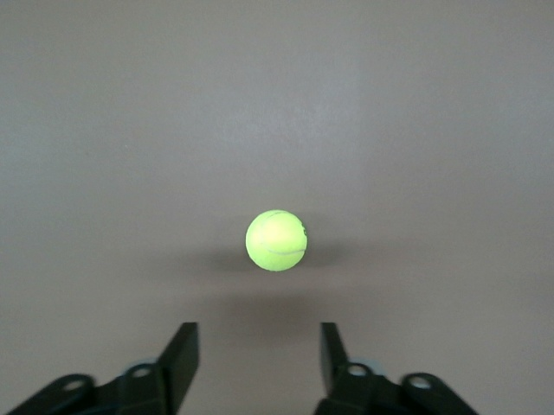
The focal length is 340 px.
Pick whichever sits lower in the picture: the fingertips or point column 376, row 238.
the fingertips
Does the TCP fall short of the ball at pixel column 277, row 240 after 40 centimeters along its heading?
no
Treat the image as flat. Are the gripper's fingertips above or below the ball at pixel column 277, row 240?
below
